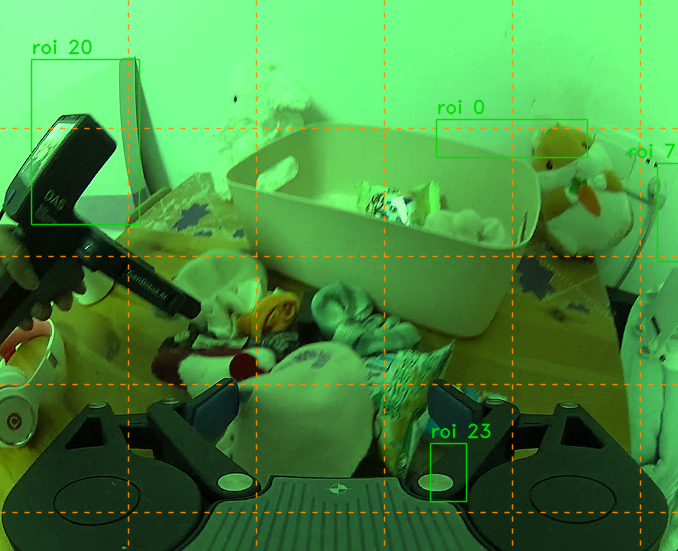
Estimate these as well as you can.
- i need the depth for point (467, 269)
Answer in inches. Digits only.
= 9.0
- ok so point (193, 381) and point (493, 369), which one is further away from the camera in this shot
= point (493, 369)
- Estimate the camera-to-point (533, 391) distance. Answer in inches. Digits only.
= 9.6
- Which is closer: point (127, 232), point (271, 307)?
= point (271, 307)
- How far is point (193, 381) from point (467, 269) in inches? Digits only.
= 7.9
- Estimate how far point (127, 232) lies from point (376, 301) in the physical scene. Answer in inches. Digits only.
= 17.1
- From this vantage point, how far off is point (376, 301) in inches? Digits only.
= 12.3
